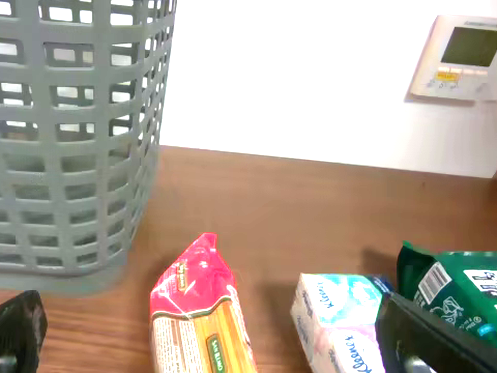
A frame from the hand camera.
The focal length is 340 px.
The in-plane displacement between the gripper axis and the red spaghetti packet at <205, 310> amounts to 1 centimeter to the left and 12 centimeters down.
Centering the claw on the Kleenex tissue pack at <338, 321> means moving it 9 centimeters to the right and 11 centimeters down.
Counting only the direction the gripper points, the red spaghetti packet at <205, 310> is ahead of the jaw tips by 12 centimeters.
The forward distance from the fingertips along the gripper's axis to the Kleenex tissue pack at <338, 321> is 10 centimeters.
